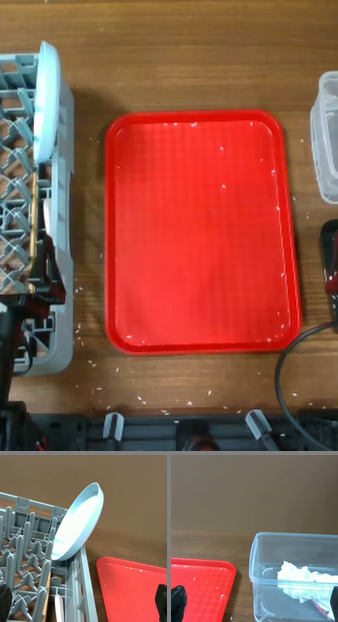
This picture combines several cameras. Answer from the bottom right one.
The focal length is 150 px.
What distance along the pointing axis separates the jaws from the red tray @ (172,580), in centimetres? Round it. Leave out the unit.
22
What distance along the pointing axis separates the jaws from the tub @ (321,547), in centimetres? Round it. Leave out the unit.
28
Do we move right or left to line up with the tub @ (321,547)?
right
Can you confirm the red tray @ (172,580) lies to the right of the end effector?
no
